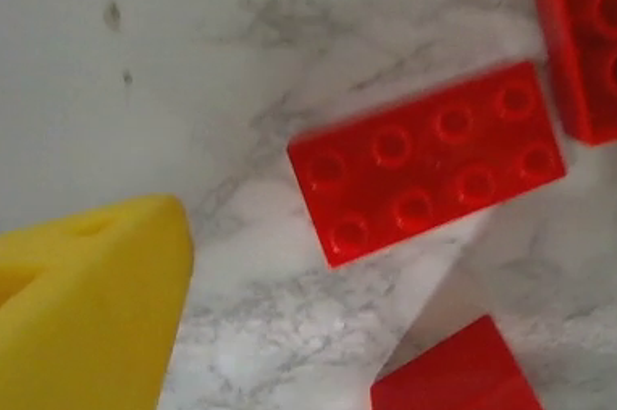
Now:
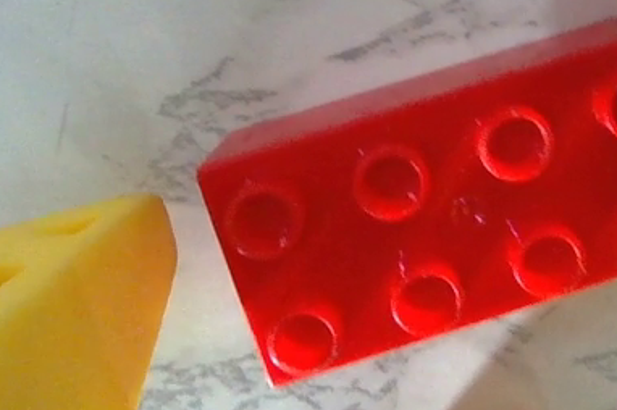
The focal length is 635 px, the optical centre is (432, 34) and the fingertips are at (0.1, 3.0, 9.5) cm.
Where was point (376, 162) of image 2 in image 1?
[384, 136]
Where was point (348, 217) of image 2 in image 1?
[369, 167]
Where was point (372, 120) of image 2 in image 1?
[380, 115]
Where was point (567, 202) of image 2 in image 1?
[484, 153]
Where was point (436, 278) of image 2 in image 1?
[418, 199]
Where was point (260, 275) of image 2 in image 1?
[324, 200]
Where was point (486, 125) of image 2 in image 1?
[439, 114]
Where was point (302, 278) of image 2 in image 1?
[346, 201]
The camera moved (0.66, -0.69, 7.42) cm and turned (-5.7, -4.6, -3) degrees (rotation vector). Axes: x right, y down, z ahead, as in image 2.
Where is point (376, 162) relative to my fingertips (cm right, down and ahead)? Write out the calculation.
Same point in image 1: (384, 136)
Lens distortion: small
Without the rotation = (384, 136) rotated by (5.7, 4.6, 3) degrees = (432, 71)
Disparity in y = 71 − 162 = -91 px
Pixels from centre = 71 − 34 = 37 px
Depth = (focal length × move down − pixels from centre × move ahead) ÷ disparity = (635 × (-0.69) − 37 × 7.42) ÷ (-91) = (-438.15 − 274.54) ÷ (-91) = -712.69 ÷ (-91) = 7.8 cm
Right of the camera = (x − centre x) × depth ÷ focal length = (376 − 432) × 7.8 ÷ 635 = -0.7 cm
Down from the camera = (y − centre y) × depth ÷ focal length = (162 − 34) × 7.8 ÷ 635 = 1.6 cm
From the fingertips = (right, down, depth) − fingertips = (-0.7, 1.6, 7.8) − (0.1, 3.0, 9.5) = (-0.8, -1.4, -1.7) cm
Between the fingers? no
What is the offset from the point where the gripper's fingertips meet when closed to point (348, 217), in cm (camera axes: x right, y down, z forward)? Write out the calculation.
Same point in image 1: (369, 167)
Lens distortion: small
Without the rotation = (369, 167) rotated by (5.7, 4.6, 3) degrees = (416, 100)
Disparity in y = 100 − 217 = -117 px
Pixels from centre = 100 − 34 = 66 px
Depth = (focal length × move down − pixels from centre × move ahead) ÷ disparity = (635 × (-0.69) − 66 × 7.42) ÷ (-117) = (-438.15 − 489.72) ÷ (-117) = -927.87 ÷ (-117) = 7.9 cm
Right of the camera = (x − centre x) × depth ÷ focal length = (348 − 432) × 7.9 ÷ 635 = -1.0 cm
Down from the camera = (y − centre y) × depth ÷ focal length = (217 − 34) × 7.9 ÷ 635 = 2.3 cm
From the fingertips = (right, down, depth) − fingertips = (-1.0, 2.3, 7.9) − (0.1, 3.0, 9.5) = (-1.1, -0.7, -1.6) cm
Between the fingers? maybe
